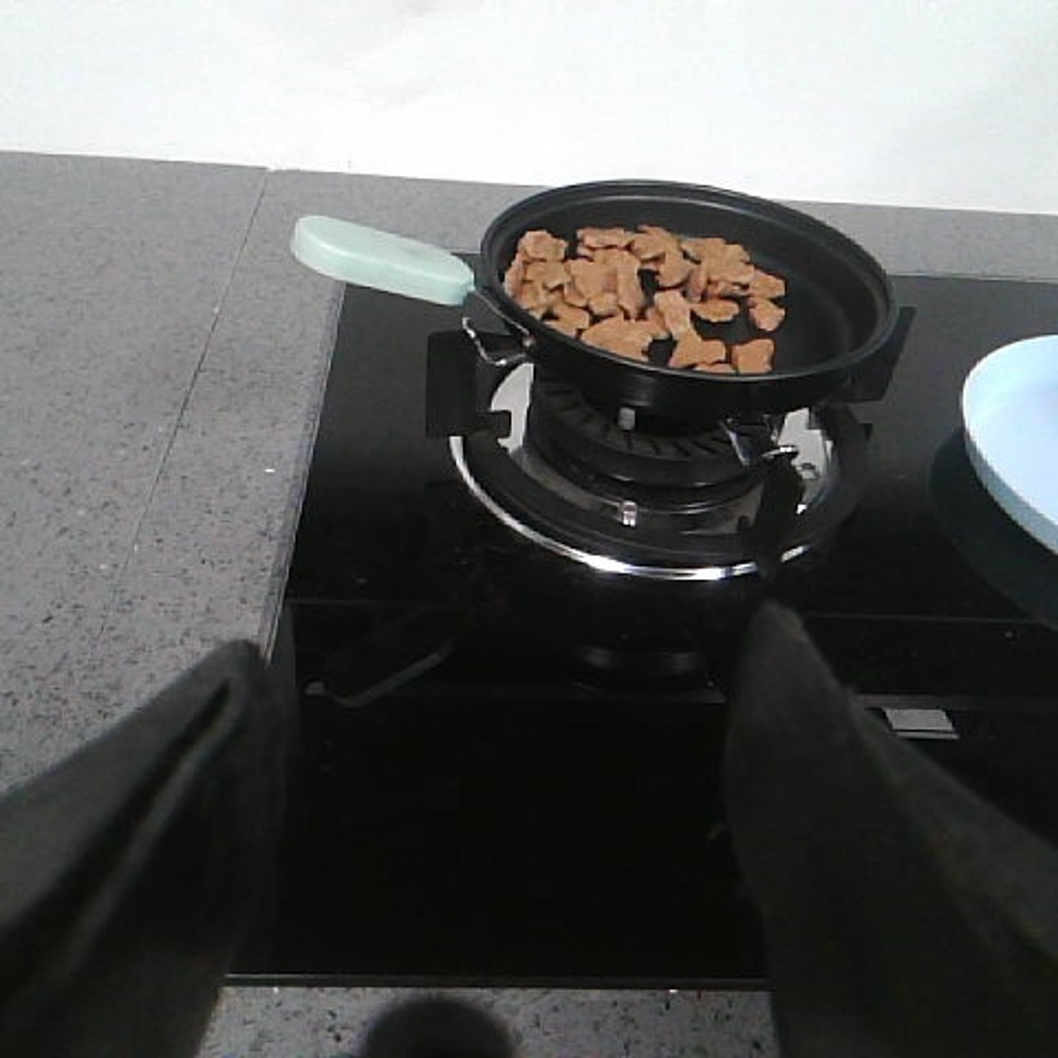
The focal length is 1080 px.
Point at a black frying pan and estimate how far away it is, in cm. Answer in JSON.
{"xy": [840, 303], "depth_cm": 45.2}
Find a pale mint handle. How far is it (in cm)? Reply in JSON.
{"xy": [360, 254], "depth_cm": 35.3}
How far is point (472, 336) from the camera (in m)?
0.419
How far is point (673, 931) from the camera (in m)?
0.310
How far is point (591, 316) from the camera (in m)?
0.438
